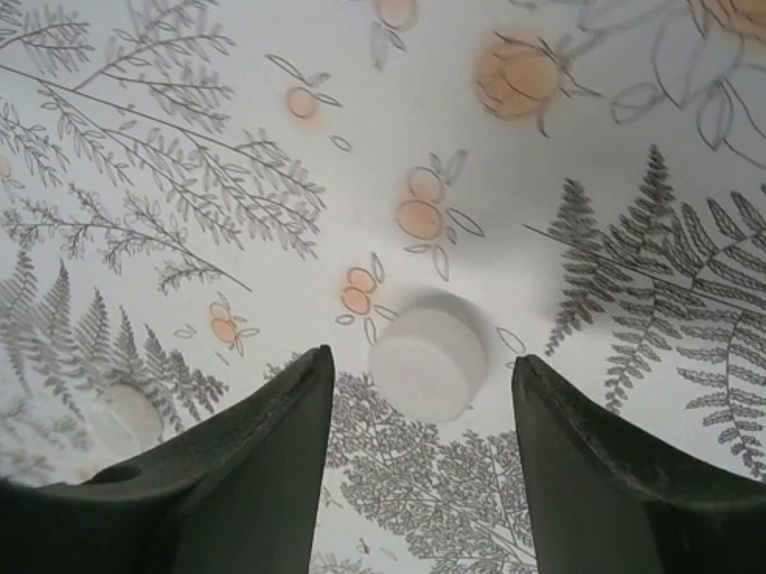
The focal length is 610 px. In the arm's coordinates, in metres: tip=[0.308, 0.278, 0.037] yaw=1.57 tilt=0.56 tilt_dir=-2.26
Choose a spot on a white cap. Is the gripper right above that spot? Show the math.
White cap: pixel (429, 353)
Going straight down, the gripper lands at: (462, 313)
Offset right in the picture ≈ -0.006 m
Offset up in the picture ≈ -0.011 m
Picture right, in the arm's axes = (cos(yaw), sin(yaw)) = (cos(1.57), sin(1.57)) = (0.001, 1.000)
Picture up, in the arm's axes = (-sin(yaw), cos(yaw)) = (-1.000, 0.001)
Move = offset right × picture right + offset up × picture up = -0.006 × (0.001, 1.000) + (-0.011) × (-1.000, 0.001) = (0.011, -0.006) m
Goal = tip + move = (0.308, 0.278) + (0.011, -0.006) = (0.319, 0.272) m
Distance to move = √(0.011² + (-0.006)²) = 0.013 m
Lined up (within 0.02 m)? 0.013 < 0.02, so yes
